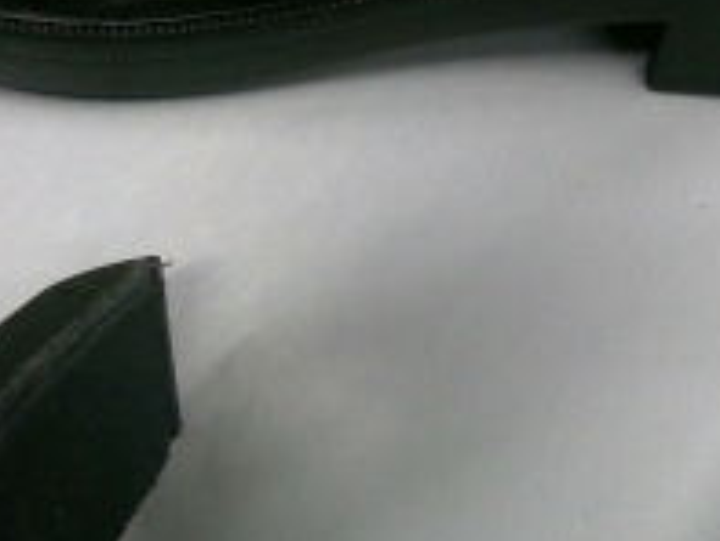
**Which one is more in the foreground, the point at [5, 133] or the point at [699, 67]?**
the point at [699, 67]

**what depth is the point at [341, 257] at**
4.7 in

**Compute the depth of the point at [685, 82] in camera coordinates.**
4.7 in

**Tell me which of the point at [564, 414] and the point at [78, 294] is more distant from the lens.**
the point at [564, 414]

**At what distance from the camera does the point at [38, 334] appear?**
3.0 in

